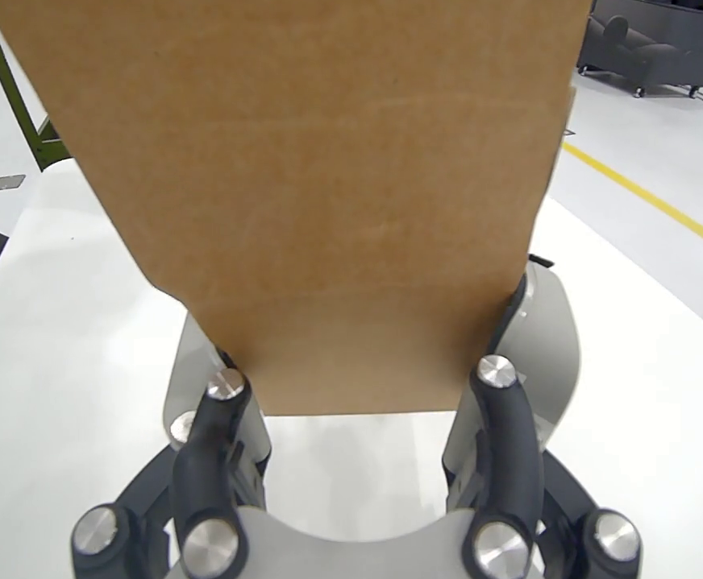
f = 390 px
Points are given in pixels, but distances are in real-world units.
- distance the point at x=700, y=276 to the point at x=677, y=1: 286.0 centimeters
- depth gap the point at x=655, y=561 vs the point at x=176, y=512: 12.9 centimeters
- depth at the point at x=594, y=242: 39.1 centimeters
